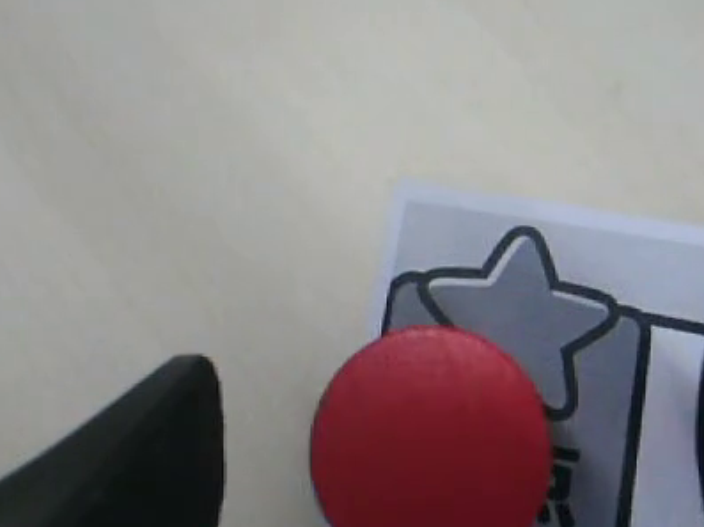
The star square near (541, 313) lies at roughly 17.8 cm from the camera.
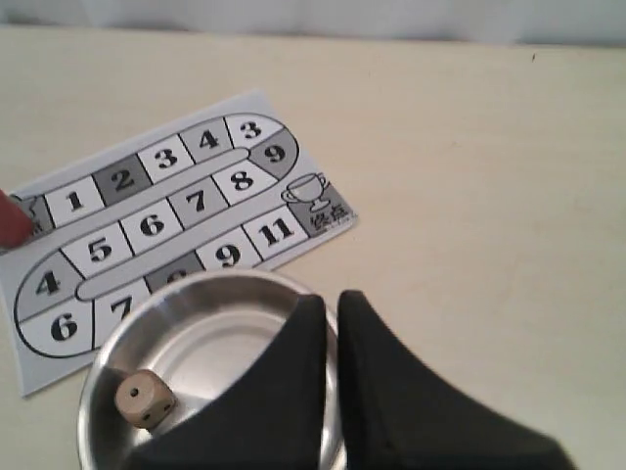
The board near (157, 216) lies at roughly 44.5 cm from the camera.
